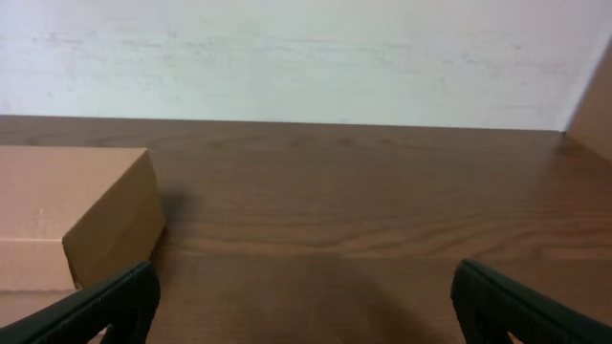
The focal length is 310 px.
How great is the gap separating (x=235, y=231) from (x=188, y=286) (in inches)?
3.16

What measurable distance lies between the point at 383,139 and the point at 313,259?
1.053 ft

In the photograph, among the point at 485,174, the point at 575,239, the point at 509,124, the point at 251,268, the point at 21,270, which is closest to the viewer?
the point at 21,270

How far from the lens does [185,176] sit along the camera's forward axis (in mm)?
443

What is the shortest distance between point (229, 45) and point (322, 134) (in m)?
0.229

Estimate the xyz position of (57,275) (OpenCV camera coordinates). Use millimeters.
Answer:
(-157, 67, 197)

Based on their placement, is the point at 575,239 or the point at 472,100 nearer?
the point at 575,239

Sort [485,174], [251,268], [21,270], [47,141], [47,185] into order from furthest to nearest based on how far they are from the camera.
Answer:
1. [47,141]
2. [485,174]
3. [251,268]
4. [47,185]
5. [21,270]

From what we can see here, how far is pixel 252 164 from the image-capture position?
479 mm

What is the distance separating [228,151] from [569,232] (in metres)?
0.480

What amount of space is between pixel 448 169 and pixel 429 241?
0.180 meters

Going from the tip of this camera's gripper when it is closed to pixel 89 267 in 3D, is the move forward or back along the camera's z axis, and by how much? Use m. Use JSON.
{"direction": "forward", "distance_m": 0.120}

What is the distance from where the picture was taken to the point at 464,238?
1.171ft

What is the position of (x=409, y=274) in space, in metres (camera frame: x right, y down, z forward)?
(0.107, 0.104, 0.309)

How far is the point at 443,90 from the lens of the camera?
0.591m

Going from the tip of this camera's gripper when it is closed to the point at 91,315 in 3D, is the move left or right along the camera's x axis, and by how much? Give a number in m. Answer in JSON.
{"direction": "left", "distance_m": 0.047}

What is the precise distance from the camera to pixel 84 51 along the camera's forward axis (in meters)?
0.544

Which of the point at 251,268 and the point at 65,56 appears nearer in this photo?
the point at 251,268

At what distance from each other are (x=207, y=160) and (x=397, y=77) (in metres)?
0.374

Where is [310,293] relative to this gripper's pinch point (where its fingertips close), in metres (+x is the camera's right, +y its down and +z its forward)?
(0.007, 0.079, 0.192)

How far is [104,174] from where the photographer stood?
0.257 m

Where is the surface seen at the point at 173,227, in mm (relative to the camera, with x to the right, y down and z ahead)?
(-148, 66, 354)

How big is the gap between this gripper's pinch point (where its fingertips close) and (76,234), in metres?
0.182

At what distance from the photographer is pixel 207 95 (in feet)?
1.937

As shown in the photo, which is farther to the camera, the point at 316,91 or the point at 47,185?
the point at 316,91

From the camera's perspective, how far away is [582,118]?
59.4 centimetres

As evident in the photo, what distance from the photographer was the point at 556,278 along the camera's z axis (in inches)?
12.27
